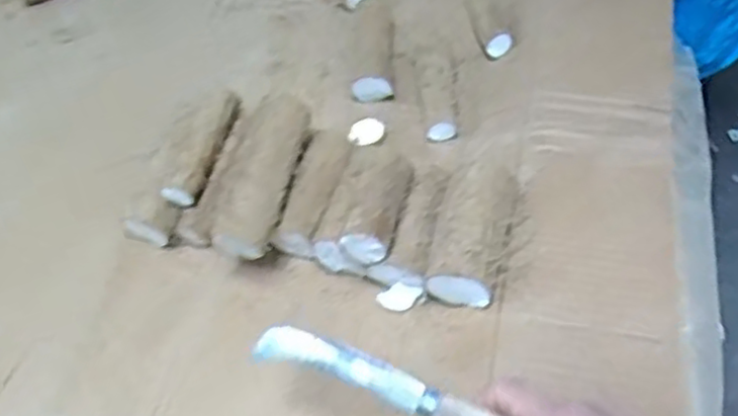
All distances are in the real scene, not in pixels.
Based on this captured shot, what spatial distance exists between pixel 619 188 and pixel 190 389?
37.2 centimetres

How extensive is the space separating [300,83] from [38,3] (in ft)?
1.14

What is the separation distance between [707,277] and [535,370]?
152 millimetres

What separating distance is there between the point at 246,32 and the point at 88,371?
1.288 ft

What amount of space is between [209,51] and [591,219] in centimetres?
43.2

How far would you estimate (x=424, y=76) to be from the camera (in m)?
0.69

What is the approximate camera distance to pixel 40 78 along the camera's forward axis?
0.76 metres

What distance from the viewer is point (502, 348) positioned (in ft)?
1.67

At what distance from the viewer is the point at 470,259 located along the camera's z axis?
52.1 centimetres

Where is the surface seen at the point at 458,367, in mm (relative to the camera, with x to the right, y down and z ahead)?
(65, 115, 514)

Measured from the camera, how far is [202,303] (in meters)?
0.58

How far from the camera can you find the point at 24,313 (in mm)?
595

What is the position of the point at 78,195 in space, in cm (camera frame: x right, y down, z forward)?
(-27.5, -1.1, 67.8)

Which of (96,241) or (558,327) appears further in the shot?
(96,241)

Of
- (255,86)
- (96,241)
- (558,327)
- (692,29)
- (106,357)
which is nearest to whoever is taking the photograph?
(558,327)

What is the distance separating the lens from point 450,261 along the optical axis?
52.2cm

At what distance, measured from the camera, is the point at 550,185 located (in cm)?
58.1

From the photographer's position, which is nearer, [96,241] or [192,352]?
[192,352]

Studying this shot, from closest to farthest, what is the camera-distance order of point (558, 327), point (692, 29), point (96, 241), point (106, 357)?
point (558, 327) < point (106, 357) < point (96, 241) < point (692, 29)

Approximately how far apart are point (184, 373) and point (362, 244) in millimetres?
171

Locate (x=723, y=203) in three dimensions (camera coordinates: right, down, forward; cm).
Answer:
(74.0, -0.8, 148.3)

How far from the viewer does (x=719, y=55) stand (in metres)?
0.93

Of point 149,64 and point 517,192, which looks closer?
point 517,192
